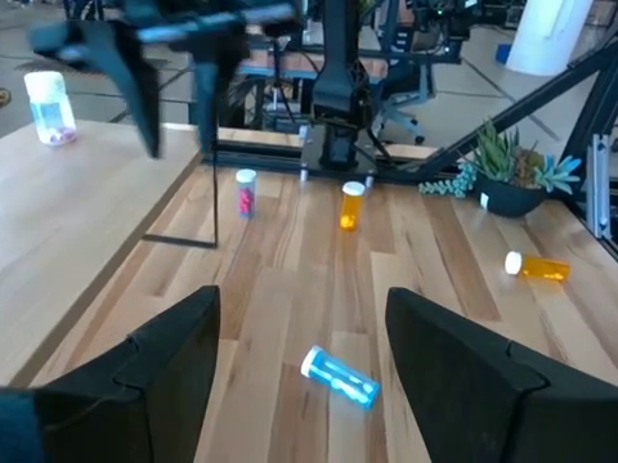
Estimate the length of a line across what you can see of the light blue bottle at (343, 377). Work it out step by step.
Real size ~ 6.5 cm
Endpoints: (305, 357), (377, 395)
Size in the image = sqrt((377 - 305)**2 + (395 - 357)**2) = 81 px
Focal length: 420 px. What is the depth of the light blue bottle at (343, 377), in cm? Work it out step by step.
Depth = focal length * real size / size in the image = 420 * 6.5 / 81 = 33.7 cm
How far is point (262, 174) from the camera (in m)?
0.707
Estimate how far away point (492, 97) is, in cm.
367.4
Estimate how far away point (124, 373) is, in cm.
6.1
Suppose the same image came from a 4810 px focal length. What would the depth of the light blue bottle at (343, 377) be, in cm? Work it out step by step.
Depth = focal length * real size / size in the image = 4810 * 6.5 / 81 = 386.0 cm
